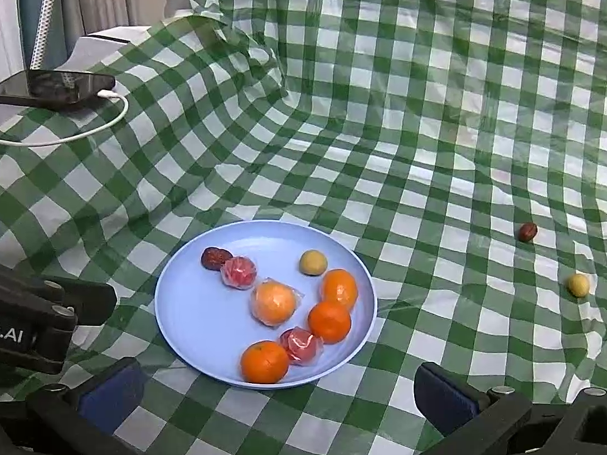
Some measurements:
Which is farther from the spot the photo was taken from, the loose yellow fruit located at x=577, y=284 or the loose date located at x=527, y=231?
loose date
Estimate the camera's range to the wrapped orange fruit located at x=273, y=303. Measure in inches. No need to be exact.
14
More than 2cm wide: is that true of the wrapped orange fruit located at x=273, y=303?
yes
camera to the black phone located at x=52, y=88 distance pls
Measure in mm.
383
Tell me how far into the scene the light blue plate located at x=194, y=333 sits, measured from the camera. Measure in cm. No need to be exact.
36
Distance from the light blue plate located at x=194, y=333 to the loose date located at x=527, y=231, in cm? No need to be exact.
41
